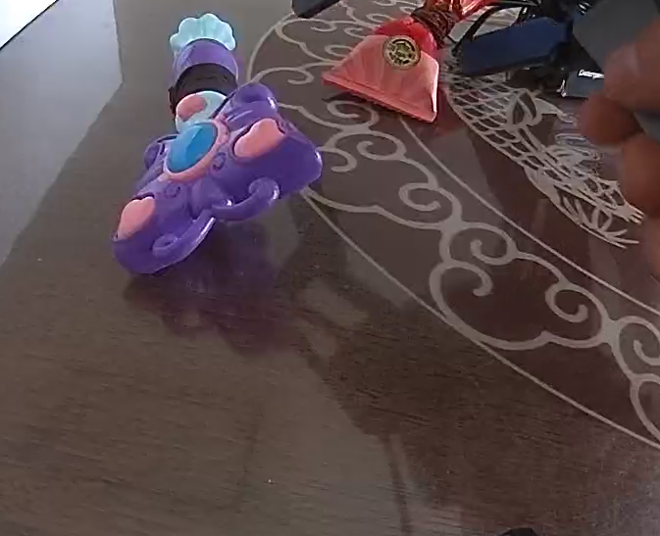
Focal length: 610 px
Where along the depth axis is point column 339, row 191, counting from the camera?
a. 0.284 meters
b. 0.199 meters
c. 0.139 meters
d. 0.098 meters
b. 0.199 meters
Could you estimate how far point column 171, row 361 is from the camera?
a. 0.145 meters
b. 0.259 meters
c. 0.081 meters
a. 0.145 meters
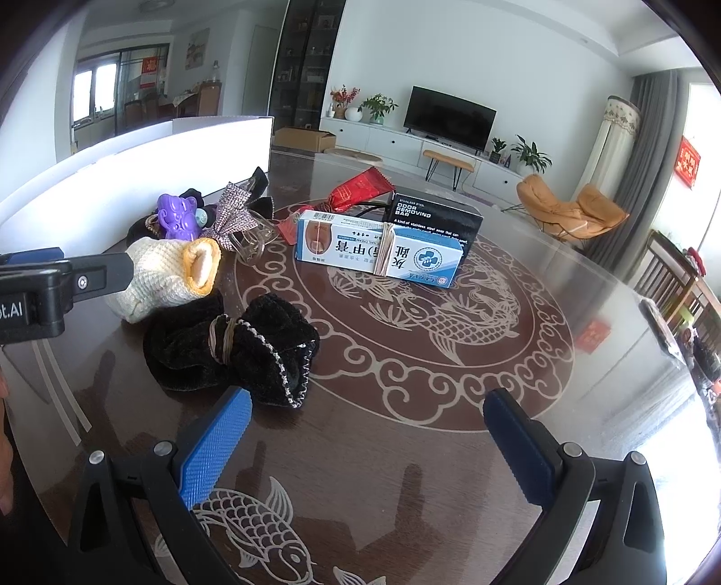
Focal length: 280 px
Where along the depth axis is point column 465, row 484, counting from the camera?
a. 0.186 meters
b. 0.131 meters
b. 0.131 meters
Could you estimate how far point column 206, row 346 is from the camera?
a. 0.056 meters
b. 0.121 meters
b. 0.121 meters
